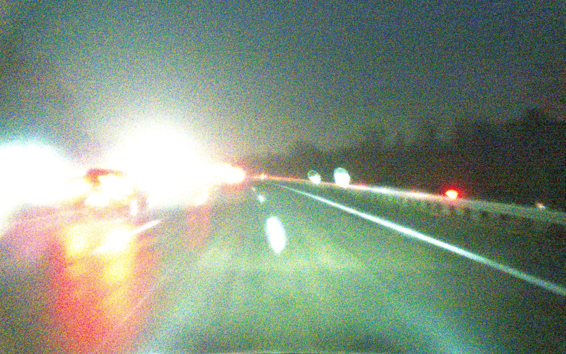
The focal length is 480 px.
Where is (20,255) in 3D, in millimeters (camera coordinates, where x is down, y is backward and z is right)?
(1321, -8176, -4585)

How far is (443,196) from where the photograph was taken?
19.8m

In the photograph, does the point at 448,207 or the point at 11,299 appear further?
the point at 448,207

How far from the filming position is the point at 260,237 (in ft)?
38.7

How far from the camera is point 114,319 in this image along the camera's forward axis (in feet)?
17.0

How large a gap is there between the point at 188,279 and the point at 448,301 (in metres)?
3.66

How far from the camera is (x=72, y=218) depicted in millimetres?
13865

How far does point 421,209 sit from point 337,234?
1075cm

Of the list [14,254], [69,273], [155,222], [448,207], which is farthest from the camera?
[448,207]

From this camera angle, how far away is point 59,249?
972 centimetres

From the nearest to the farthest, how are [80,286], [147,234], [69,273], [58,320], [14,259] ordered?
[58,320] < [80,286] < [69,273] < [14,259] < [147,234]

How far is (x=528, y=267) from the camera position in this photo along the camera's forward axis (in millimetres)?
7790

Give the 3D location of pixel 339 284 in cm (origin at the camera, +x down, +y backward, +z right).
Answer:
(149, -679, 73)

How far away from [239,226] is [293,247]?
437cm

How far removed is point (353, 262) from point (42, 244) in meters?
6.38

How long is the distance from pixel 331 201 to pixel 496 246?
16413 millimetres

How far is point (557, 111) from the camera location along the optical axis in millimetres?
39685

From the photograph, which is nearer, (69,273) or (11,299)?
(11,299)

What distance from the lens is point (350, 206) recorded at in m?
22.0

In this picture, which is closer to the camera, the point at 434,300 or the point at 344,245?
the point at 434,300

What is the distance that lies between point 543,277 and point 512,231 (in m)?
6.78

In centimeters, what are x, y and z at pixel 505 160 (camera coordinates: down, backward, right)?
(-93, -3325, 1519)

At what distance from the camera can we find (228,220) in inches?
632
